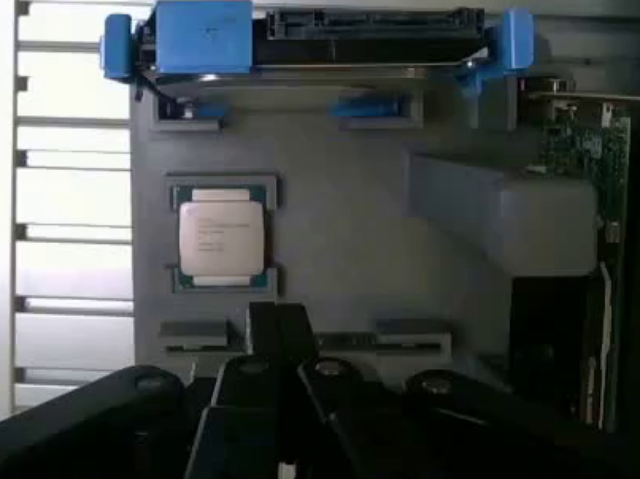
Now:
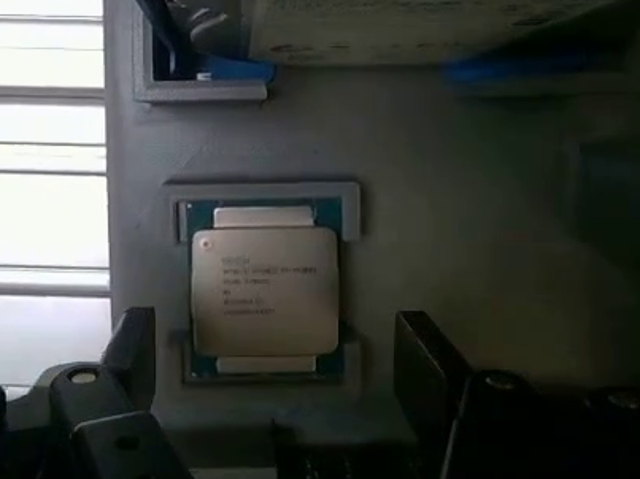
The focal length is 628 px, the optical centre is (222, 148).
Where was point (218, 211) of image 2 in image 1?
[195, 192]
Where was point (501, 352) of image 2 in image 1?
[363, 278]
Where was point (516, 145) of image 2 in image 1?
[371, 154]
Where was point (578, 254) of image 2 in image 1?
[408, 219]
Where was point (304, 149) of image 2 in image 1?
[246, 156]
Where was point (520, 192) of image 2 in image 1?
[373, 182]
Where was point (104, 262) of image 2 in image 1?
[128, 222]
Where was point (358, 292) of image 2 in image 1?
[278, 241]
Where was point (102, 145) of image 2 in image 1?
[128, 153]
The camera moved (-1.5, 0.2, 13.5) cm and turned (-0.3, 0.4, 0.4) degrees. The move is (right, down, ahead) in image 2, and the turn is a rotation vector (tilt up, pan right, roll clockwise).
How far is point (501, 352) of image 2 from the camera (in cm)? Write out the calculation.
In image 1: (363, 278)
Lens distortion: small
With the camera's turn undone = (363, 278) rotated by (0.3, -0.4, -0.4) degrees = (359, 273)
Disparity in x = 359 − 501 = -142 px
Pixels from centre = 359 − 222 = 137 px
Depth = (focal length × move right − pixels from centre × move ahead) ÷ disparity = (628 × (-1.5) − 137 × 13.5) ÷ (-142) = (-942 − 1849.5) ÷ (-142) = -2791.5 ÷ (-142) = 19.7 cm
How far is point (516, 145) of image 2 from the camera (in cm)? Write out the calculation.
In image 1: (371, 154)
Lens distortion: small
With the camera's turn undone = (371, 154) rotated by (0.3, -0.4, -0.4) degrees = (366, 150)
Disparity in x = 366 − 516 = -150 px
Pixels from centre = 366 − 222 = 144 px
Depth = (focal length × move right − pixels from centre × move ahead) ÷ disparity = (628 × (-1.5) − 144 × 13.5) ÷ (-150) = (-942 − 1944) ÷ (-150) = -2886 ÷ (-150) = 19.2 cm
